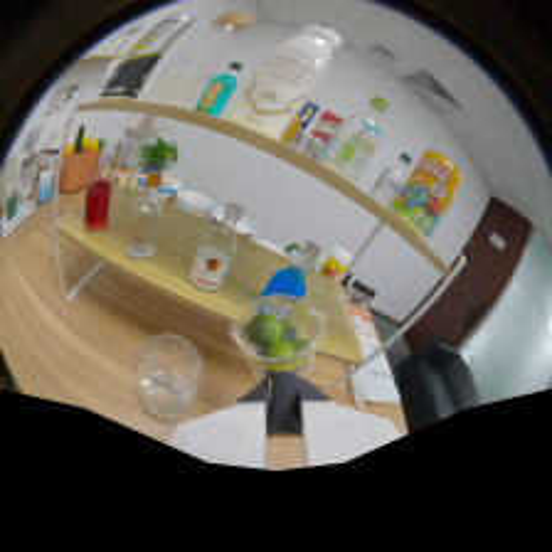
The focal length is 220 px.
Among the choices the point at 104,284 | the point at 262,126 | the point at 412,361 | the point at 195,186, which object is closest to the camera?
the point at 262,126

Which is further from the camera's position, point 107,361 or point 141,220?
point 107,361

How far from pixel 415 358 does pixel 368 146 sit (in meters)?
1.993

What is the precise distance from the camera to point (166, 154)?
1.060 meters

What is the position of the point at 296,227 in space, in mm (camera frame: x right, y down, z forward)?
(203, -484, 2058)

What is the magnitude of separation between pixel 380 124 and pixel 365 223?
1.047m

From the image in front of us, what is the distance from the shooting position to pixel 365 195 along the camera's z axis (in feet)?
0.480

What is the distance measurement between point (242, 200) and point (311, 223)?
69.4cm

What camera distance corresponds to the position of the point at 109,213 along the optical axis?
24.1 centimetres

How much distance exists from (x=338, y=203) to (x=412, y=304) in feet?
5.977

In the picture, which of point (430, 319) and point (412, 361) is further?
point (430, 319)

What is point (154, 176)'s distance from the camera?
6.68 inches

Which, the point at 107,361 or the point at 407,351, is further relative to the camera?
the point at 407,351

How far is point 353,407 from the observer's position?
0.387 m

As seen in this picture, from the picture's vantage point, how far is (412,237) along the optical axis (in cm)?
16.2

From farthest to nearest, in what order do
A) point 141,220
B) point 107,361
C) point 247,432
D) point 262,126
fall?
point 107,361, point 141,220, point 262,126, point 247,432

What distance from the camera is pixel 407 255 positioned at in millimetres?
2165

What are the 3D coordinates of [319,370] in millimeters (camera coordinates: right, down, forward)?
(94, 204, 433)

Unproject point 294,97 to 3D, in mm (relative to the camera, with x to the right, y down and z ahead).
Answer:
(14, -142, 124)

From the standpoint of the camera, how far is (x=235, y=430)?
6.7 centimetres

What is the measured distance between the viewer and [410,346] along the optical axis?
2404 millimetres

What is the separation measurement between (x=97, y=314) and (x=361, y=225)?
2173 millimetres

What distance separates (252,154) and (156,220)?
1.808 metres
